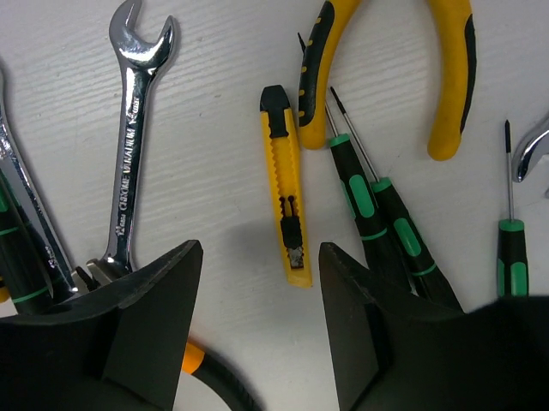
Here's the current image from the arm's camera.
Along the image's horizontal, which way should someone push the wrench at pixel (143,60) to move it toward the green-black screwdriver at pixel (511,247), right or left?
Right.
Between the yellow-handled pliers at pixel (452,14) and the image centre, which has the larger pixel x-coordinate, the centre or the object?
The object.
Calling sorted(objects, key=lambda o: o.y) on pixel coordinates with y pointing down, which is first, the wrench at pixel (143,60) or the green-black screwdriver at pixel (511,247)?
The wrench.
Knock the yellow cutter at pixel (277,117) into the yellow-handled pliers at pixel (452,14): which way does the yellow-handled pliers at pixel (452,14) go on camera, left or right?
Right.
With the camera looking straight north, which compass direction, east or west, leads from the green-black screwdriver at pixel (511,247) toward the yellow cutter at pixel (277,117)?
West.
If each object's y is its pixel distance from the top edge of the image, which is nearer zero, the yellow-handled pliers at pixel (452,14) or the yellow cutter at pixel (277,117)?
The yellow-handled pliers.
